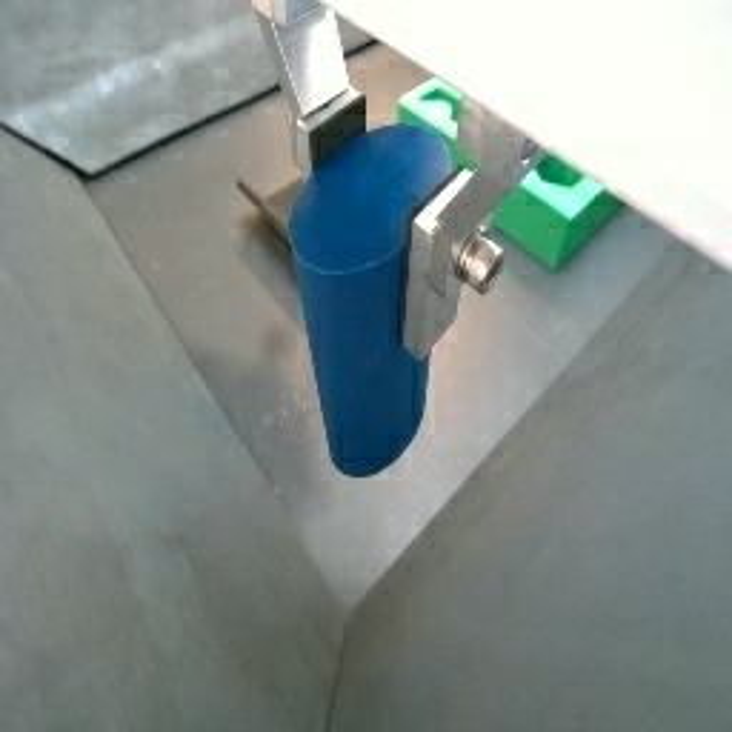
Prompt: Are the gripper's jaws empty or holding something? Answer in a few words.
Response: Holding something

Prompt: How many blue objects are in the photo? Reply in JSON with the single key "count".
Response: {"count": 1}

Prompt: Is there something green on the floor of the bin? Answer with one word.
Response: Yes

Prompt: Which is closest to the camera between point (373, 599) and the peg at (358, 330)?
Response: The peg at (358, 330).

